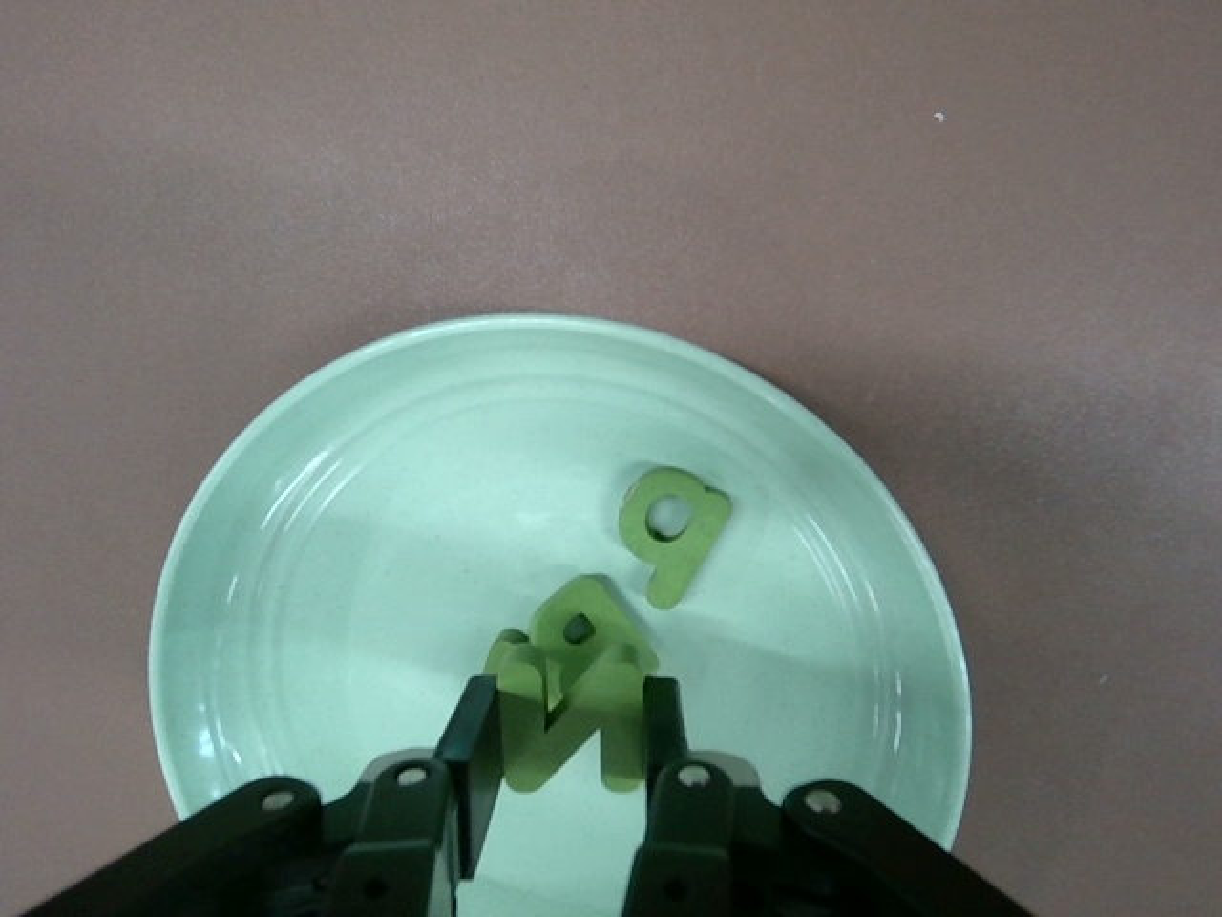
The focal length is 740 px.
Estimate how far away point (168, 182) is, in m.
0.19
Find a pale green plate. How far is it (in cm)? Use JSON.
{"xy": [440, 478], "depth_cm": 19.2}
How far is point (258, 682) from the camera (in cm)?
20.0
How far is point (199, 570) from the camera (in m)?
0.18
